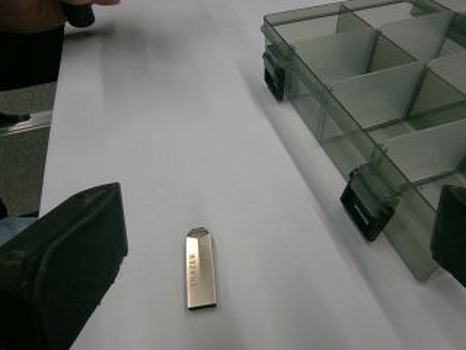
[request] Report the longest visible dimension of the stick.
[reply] about 1.5 in
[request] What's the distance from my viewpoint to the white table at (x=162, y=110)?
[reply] about 9.1 in
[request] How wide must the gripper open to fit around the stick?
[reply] about 0.5 in
